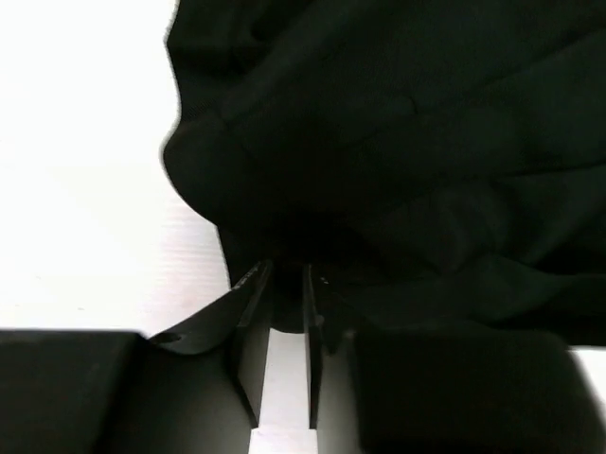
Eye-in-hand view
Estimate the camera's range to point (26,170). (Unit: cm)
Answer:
19 cm or so.
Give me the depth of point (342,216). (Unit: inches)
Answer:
7 in.
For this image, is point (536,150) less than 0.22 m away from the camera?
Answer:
Yes
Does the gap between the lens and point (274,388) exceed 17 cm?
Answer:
Yes
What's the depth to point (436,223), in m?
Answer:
Its depth is about 0.18 m.
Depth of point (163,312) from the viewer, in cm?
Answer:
Depth: 23 cm.
